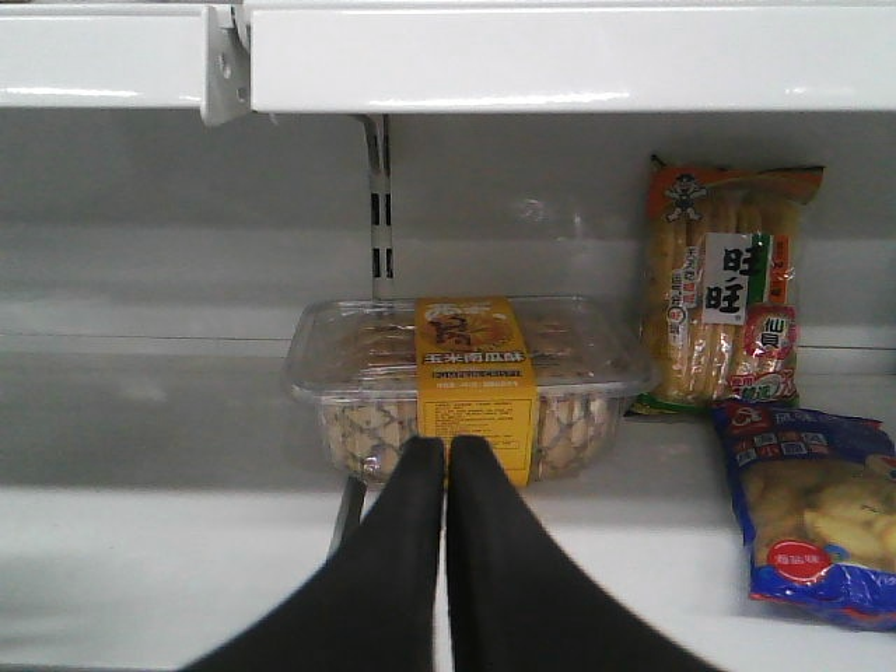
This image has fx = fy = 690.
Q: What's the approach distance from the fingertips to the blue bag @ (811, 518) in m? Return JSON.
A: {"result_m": 0.224}
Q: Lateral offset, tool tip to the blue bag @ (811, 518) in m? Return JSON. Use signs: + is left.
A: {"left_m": -0.209}
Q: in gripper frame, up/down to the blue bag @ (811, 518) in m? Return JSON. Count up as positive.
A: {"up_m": -0.179}
